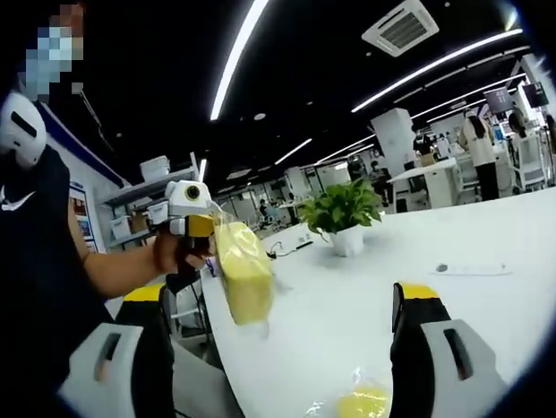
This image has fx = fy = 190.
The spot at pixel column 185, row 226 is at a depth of 8 in.
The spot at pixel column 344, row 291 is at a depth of 21 in.
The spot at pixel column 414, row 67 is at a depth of 81 in.
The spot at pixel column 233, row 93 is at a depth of 93 in.
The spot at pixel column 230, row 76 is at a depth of 69 in.
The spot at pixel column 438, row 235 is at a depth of 21 in.
